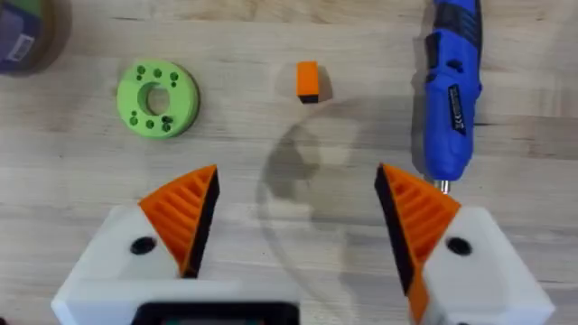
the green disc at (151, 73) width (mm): 92
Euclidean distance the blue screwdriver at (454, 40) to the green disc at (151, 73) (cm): 32.0
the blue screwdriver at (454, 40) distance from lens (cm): 32.5
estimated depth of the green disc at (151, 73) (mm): 366
